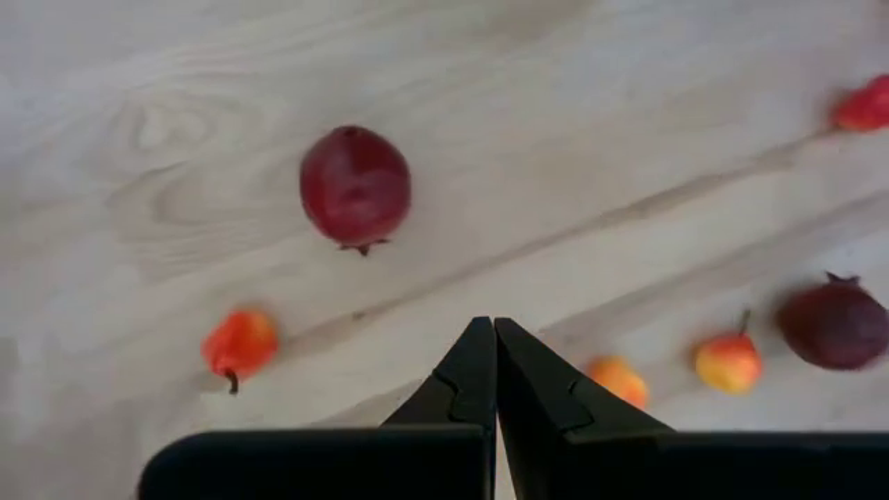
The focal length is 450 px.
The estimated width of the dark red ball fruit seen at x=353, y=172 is 2 in.
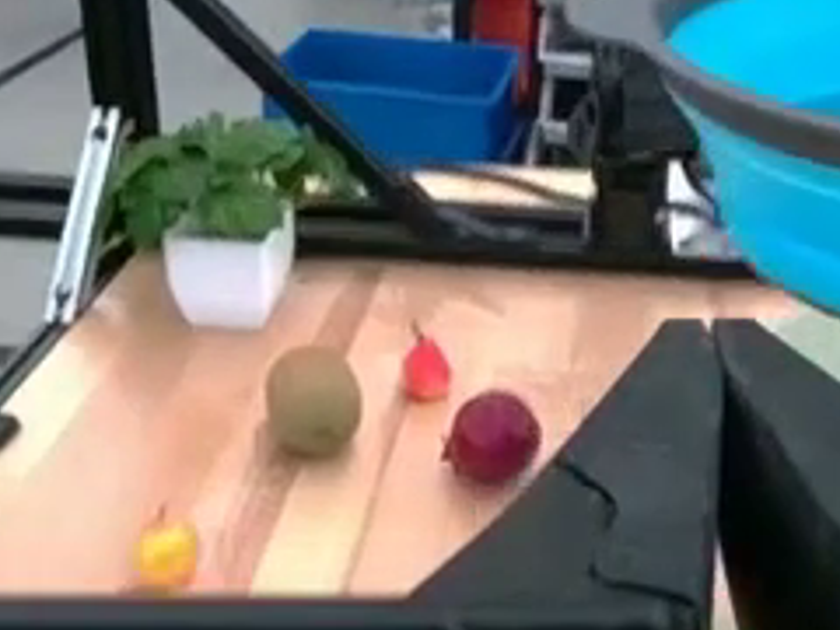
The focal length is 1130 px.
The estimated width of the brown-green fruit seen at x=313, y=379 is 2 in.
